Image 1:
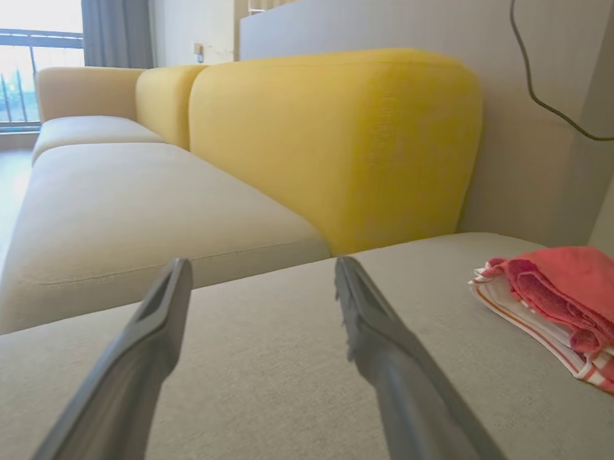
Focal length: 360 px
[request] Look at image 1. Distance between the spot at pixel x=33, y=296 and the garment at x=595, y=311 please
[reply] 64.0 cm.
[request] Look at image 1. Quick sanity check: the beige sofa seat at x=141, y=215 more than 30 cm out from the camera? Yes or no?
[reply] Yes.
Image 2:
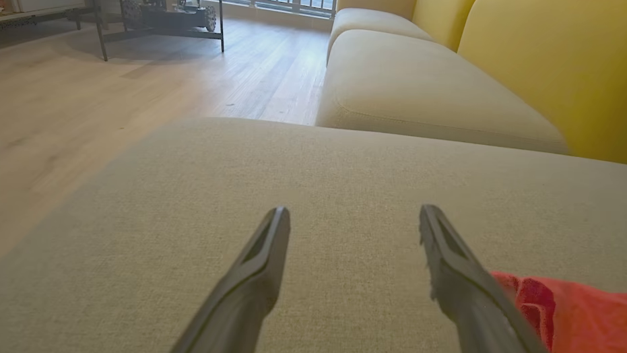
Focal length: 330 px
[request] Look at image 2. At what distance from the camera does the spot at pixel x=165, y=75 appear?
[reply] 179.2 cm.
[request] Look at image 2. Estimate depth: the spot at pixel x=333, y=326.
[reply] 20.9 cm.
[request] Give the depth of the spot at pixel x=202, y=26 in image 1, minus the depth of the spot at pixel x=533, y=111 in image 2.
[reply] 129.8 cm.
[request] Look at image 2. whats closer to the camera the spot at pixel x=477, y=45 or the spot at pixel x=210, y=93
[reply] The spot at pixel x=477, y=45.
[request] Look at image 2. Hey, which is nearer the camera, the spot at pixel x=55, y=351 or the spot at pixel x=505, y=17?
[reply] The spot at pixel x=55, y=351.
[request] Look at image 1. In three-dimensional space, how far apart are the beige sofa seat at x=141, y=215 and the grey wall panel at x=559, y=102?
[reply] 78.7 cm.
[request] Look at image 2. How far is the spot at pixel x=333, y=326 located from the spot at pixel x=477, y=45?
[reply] 147.4 cm.
